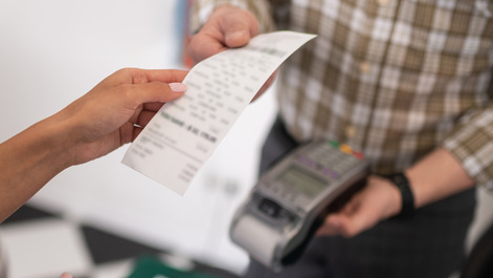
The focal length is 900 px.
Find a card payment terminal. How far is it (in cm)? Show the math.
Location: (296, 200)
Edge pixels: (245, 250), (350, 148)
Apparent span = sqrt((350 - 245)**2 + (250 - 148)**2) = 146 px
Physical span ~ 15.9 cm
Distance from the camera = focal length * physical span / apparent span = 900 * 15.9 / 146 = 98.0 cm
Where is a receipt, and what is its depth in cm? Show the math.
Location: (207, 109)
Edge pixels: (144, 174), (285, 31)
Apparent span = sqrt((285 - 144)**2 + (174 - 31)**2) = 201 px
Physical span ~ 18.3 cm
Distance from the camera = focal length * physical span / apparent span = 900 * 18.3 / 201 = 81.9 cm
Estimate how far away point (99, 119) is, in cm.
82.3
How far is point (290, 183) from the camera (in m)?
0.984
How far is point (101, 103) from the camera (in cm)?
82.2
